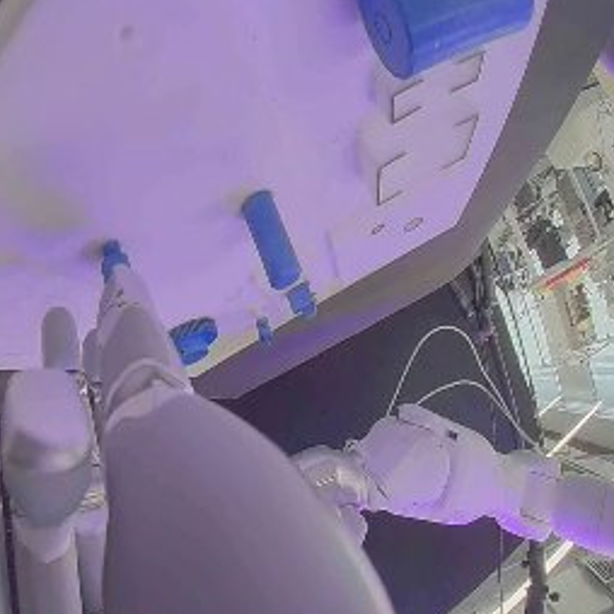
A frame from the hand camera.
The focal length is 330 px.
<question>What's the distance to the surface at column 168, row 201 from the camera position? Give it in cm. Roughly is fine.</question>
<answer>14 cm.</answer>
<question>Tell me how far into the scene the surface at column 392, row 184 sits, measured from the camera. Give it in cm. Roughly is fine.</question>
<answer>21 cm.</answer>
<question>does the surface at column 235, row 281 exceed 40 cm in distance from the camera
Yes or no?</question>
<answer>No.</answer>
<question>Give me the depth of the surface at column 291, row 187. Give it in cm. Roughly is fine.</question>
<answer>19 cm.</answer>
